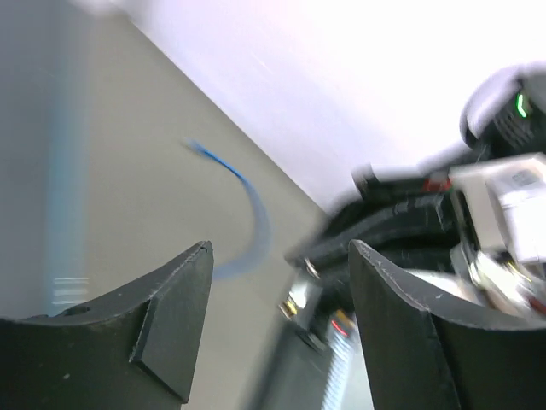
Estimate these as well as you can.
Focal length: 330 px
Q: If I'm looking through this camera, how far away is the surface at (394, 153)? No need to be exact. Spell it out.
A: seventy-eight centimetres
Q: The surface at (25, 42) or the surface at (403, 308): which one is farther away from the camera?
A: the surface at (25, 42)
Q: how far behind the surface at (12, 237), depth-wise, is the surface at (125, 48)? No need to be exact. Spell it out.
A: thirty centimetres
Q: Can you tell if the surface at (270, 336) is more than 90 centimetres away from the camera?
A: nope
